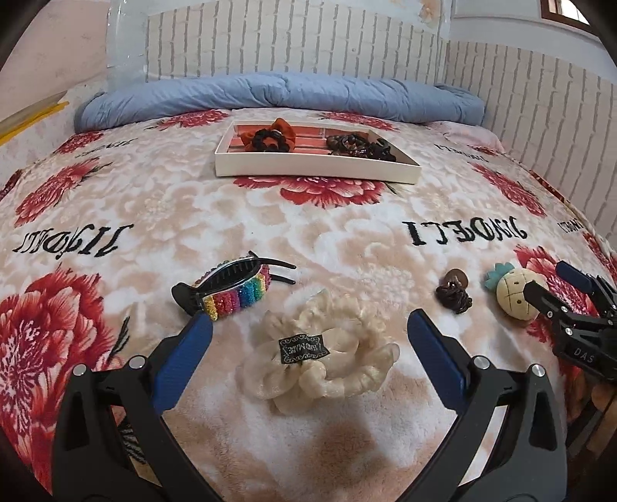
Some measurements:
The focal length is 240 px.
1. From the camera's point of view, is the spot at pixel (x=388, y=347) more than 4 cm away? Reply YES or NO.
YES
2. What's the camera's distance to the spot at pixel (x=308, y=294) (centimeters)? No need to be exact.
17 cm
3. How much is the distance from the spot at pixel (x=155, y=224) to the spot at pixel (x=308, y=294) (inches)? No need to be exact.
7 in
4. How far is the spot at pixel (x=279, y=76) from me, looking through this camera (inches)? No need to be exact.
31 in
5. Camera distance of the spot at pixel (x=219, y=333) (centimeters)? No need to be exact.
14 cm
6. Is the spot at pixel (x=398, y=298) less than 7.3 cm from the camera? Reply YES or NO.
NO
